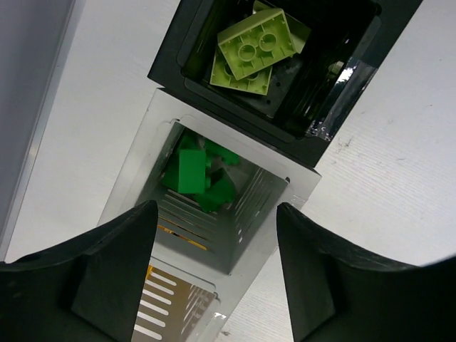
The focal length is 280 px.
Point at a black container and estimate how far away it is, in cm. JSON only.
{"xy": [317, 85], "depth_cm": 17.5}
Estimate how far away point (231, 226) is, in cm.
23.6
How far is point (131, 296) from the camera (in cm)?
11.0
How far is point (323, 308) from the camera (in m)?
0.077
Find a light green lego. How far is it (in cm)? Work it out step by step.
Location: (257, 42)
Edge pixels: (225, 57), (288, 27)
Span in pixels = √((288 − 225)² + (57 − 27)²) = 70 px
True span ≈ 4.8 cm
Depth = focal length × true span / span in pixels = 280 × 4.8 / 70 = 19.2 cm
